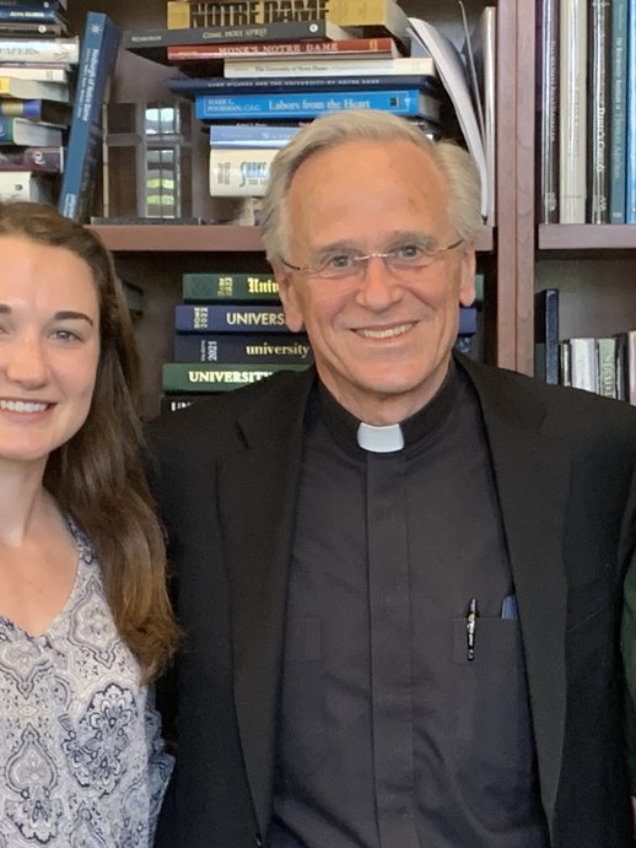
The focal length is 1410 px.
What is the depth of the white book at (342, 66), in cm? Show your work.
Endpoints: (223, 68), (434, 66)
Physical size: about 30.2 cm
Size in pixels = sqrt((434 - 223)^2 + (68 - 66)^2) = 211 px
Distance from the camera = focal length * physical size / size in pixels = 1410 * 30.2 / 211 = 201.8 cm
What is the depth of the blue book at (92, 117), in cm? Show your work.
Endpoints: (104, 14), (69, 219)
Physical size: about 30.5 cm
Size in pixels = sqrt((104 - 69)^2 + (219 - 14)^2) = 208 px
Distance from the camera = focal length * physical size / size in pixels = 1410 * 30.5 / 208 = 206.8 cm
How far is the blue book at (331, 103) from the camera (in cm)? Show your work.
Endpoints: (194, 106), (439, 105)
Physical size: about 35.3 cm
Size in pixels = sqrt((439 - 194)^2 + (106 - 105)^2) = 245 px
Distance from the camera = focal length * physical size / size in pixels = 1410 * 35.3 / 245 = 203.2 cm
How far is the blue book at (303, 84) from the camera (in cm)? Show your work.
Endpoints: (170, 86), (439, 84)
Physical size: about 38.7 cm
Size in pixels = sqrt((439 - 170)^2 + (86 - 84)^2) = 269 px
Distance from the camera = focal length * physical size / size in pixels = 1410 * 38.7 / 269 = 202.9 cm
